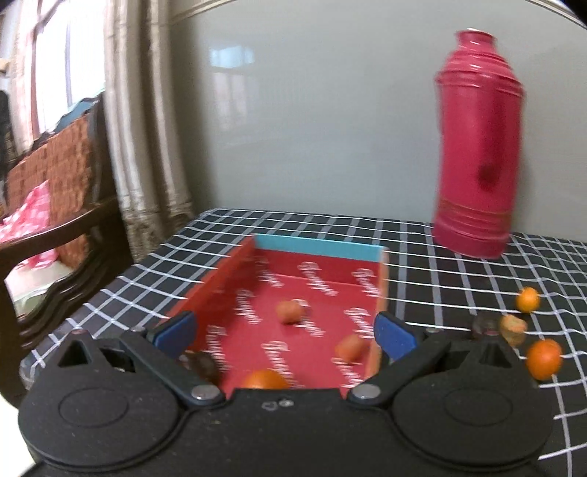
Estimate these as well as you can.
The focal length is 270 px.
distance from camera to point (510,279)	11.5 in
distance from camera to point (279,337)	10.3 in
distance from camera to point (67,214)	25.3 in
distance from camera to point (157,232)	23.2 in
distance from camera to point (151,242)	23.2 in
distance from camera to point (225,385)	8.3 in
